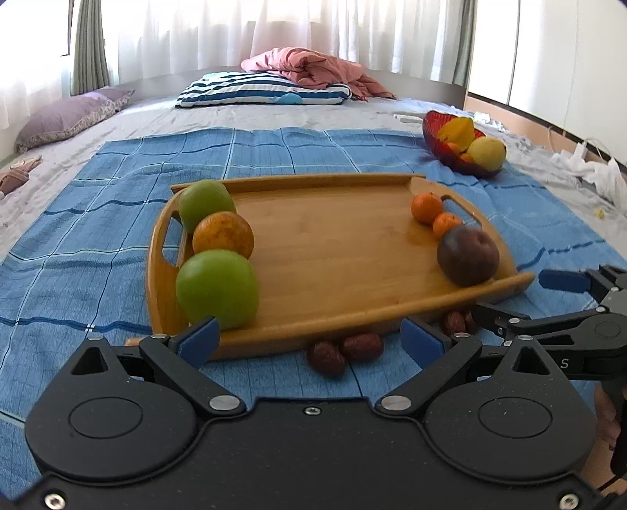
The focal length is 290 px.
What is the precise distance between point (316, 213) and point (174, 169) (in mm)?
245

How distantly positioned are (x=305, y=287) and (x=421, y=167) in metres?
0.392

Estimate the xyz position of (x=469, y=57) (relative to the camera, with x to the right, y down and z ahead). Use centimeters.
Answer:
(100.9, -121.8, 137.6)

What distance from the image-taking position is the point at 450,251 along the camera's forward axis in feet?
0.817

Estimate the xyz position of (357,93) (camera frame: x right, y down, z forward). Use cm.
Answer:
(21.2, -72.4, 123.8)

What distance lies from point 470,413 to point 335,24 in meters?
1.810

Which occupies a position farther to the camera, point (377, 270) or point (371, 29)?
point (371, 29)

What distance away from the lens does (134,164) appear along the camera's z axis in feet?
1.448

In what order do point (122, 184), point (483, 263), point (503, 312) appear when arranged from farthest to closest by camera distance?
point (122, 184) → point (483, 263) → point (503, 312)

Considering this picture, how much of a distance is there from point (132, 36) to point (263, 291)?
1750mm

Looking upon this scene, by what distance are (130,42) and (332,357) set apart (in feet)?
5.994

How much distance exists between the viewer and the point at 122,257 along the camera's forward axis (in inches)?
10.19

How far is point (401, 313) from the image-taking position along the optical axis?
20.5cm

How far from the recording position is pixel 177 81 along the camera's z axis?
1.312 meters

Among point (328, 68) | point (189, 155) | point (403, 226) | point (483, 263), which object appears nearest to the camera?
point (483, 263)

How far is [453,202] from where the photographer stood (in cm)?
38.2

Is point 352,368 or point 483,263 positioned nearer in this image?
point 352,368

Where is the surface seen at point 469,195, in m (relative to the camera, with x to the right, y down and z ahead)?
(0.260, -0.087, 0.430)

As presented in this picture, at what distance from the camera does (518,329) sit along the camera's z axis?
13.7 cm

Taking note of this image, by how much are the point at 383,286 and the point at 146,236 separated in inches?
10.12

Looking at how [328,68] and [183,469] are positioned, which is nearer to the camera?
[183,469]

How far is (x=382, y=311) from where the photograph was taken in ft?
0.671

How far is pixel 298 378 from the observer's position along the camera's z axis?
0.593 ft
